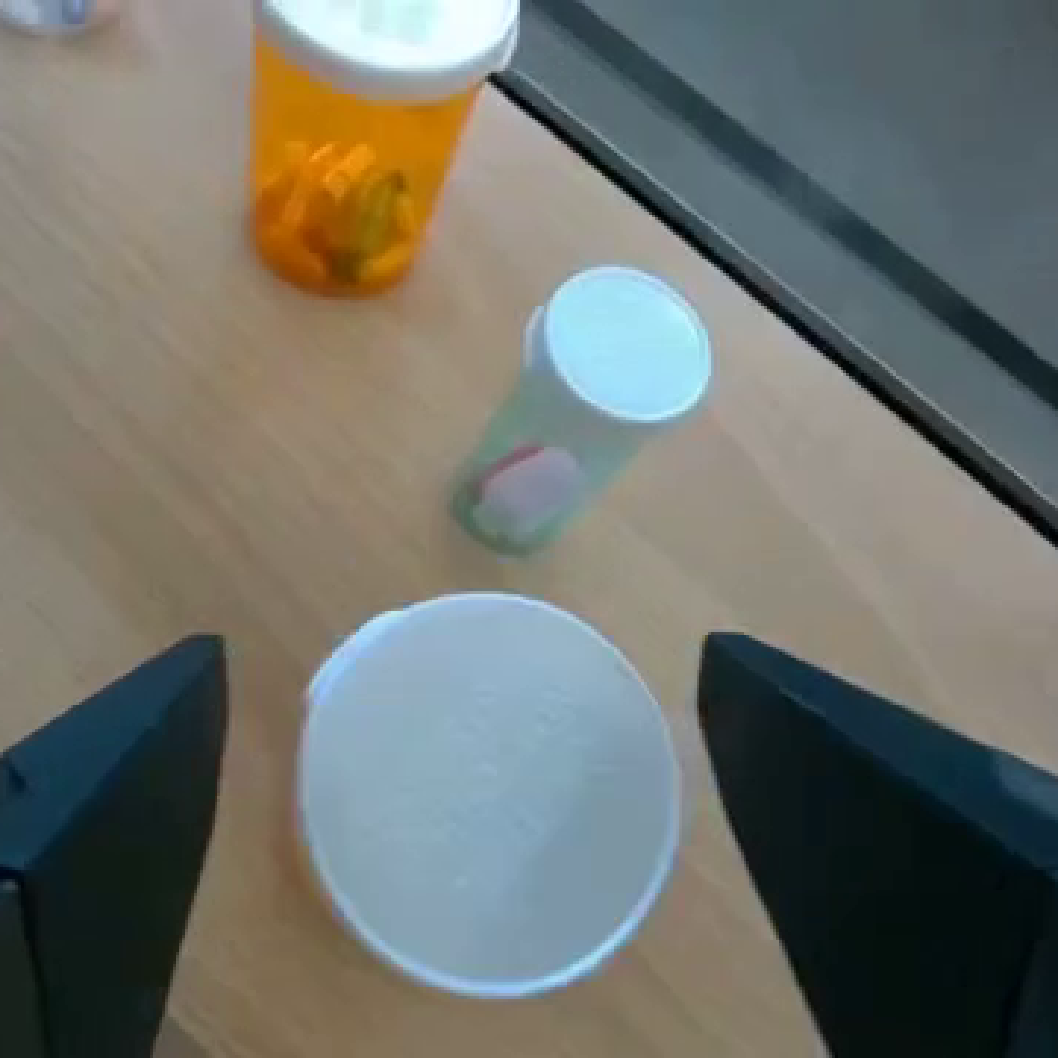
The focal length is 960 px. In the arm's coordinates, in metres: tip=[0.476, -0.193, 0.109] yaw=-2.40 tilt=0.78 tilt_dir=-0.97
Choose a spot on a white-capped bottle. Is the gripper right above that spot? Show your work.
White-capped bottle: at (489, 777)
Going straight down, the gripper lands at: (484, 695)
Error right in the picture: about 0.000 m
Error up in the picture: about -0.008 m
Picture right, in the arm's axes = (cos(yaw), sin(yaw)) = (cos(-2.40), sin(-2.40)) = (-0.737, -0.675)
Picture up, in the arm's axes = (-sin(yaw), cos(yaw)) = (0.675, -0.737)
Move = error right * picture right + error up * picture up = 0.000 * (-0.737, -0.675) + (-0.008) * (0.675, -0.737) = (-0.005, 0.006) m
Target = tip + move = (0.476, -0.193) + (-0.005, 0.006) = (0.471, -0.187) m
Distance to move = sqrt((-0.005)^2 + 0.006^2) = 0.008 m
Lined up (within 0.02 m)? 0.008 < 0.02, so yes
